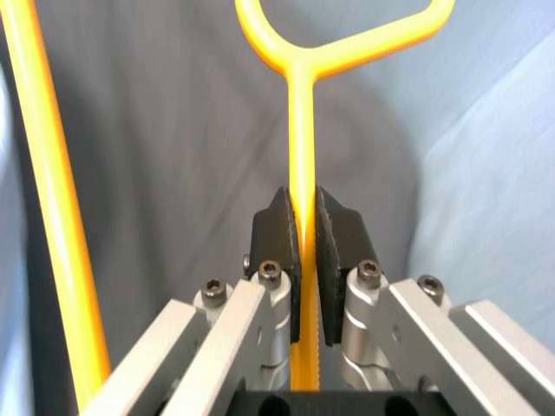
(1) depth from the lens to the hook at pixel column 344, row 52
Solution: 12.9 centimetres
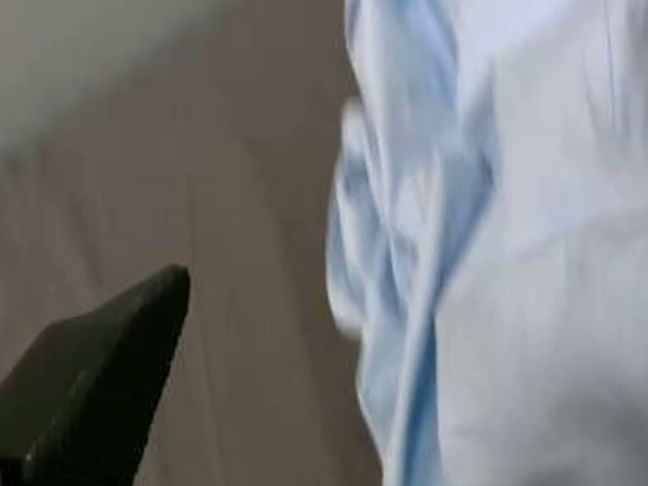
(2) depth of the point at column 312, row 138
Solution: 45.9 centimetres
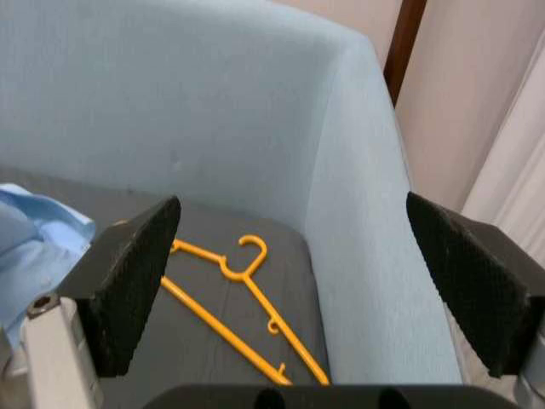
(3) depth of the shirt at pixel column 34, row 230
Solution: 38.6 centimetres
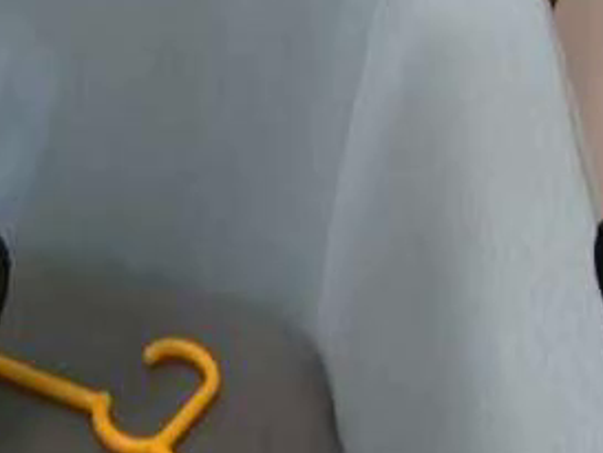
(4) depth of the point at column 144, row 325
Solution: 57.7 centimetres
